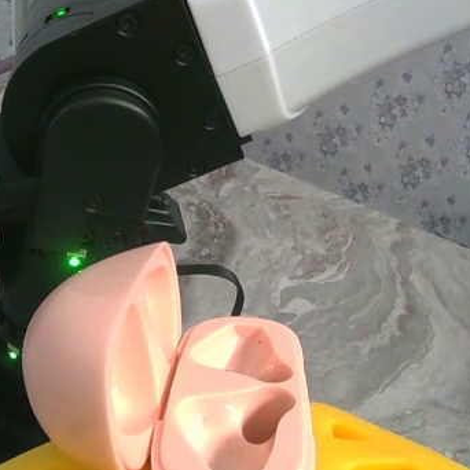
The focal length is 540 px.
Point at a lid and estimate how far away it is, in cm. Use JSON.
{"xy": [99, 348], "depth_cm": 6.0}
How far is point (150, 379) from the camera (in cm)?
7.3
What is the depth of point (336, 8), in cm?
15.8
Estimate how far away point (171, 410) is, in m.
0.071
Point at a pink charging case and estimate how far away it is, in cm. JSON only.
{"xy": [212, 403], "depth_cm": 7.4}
